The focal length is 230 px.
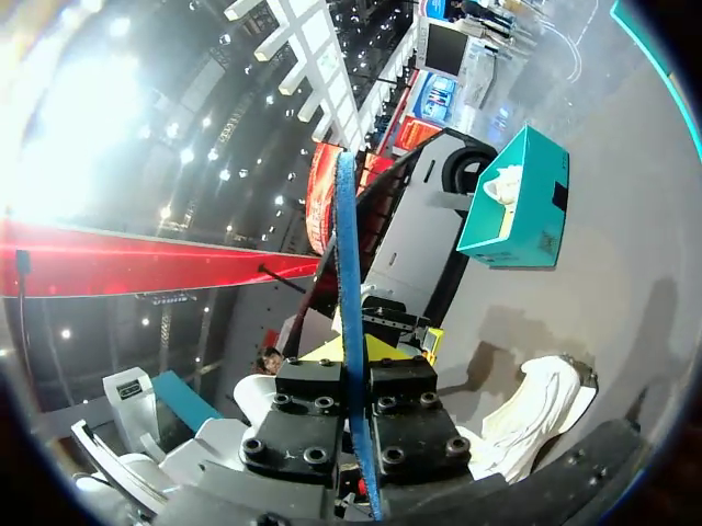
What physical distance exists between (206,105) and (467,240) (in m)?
6.19

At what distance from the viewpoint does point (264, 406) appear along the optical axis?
424 millimetres

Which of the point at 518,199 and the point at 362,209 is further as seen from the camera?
the point at 362,209

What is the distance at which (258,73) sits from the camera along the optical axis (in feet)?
14.81

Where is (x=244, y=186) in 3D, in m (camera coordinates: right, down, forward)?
(-3.022, -1.766, 5.593)

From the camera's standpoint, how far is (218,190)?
5.03 metres

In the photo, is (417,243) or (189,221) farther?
(189,221)

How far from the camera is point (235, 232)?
5746 mm

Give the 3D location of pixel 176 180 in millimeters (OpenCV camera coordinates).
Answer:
(-4176, -1671, 4013)

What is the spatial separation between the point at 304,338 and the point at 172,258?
12.794 feet

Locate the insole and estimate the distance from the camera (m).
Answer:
(349, 318), 0.087 m

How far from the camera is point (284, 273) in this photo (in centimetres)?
686.7

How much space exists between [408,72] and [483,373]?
365.92 inches

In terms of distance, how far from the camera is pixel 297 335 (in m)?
2.92

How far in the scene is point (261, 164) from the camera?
5.76 metres

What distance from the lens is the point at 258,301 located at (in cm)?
650.2

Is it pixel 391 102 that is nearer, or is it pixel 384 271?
pixel 384 271

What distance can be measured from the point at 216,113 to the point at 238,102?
2.202 feet

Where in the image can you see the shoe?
(534,412)
